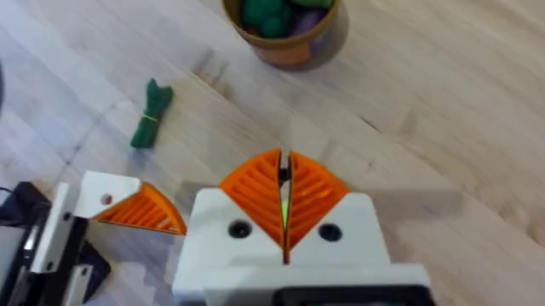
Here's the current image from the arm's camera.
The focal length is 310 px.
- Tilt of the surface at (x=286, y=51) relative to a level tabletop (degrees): 88
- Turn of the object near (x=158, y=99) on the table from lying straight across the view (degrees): 71
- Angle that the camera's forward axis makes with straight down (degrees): 12
